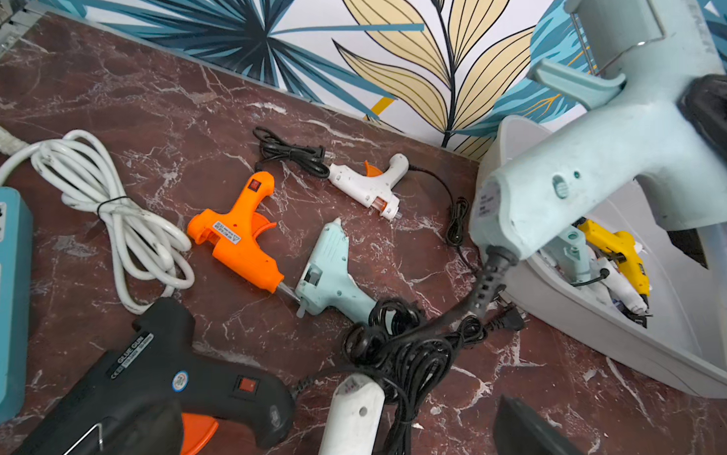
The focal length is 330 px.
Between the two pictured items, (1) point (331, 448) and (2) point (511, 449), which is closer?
(2) point (511, 449)

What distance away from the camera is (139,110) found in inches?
14.45

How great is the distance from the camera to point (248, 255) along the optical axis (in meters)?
0.313

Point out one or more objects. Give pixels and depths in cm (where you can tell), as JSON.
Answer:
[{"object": "small mint glue gun", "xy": [332, 276], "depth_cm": 33.9}, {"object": "black glue gun", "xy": [194, 381], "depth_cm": 20.9}, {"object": "cord", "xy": [483, 286]}]

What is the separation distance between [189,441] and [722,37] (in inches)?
32.15

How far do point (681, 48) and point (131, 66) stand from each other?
51.3 centimetres

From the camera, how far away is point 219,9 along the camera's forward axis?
43.2 cm

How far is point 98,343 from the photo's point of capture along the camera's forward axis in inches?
9.57

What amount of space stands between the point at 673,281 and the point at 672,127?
2.176 feet

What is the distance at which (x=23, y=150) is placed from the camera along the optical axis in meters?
0.270

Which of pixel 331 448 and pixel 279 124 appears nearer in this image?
pixel 331 448

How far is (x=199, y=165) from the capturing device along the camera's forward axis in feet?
1.200

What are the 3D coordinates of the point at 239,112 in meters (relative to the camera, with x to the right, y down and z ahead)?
(-0.169, -0.145, 0.435)

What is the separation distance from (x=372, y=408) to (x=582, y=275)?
41.7 cm

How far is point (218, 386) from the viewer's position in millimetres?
212

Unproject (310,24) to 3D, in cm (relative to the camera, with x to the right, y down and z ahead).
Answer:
(-7.7, -26.6, 45.9)

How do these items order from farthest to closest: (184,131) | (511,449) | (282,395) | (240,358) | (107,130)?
(184,131) > (107,130) > (240,358) > (282,395) > (511,449)

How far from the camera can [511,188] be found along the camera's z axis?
140 mm
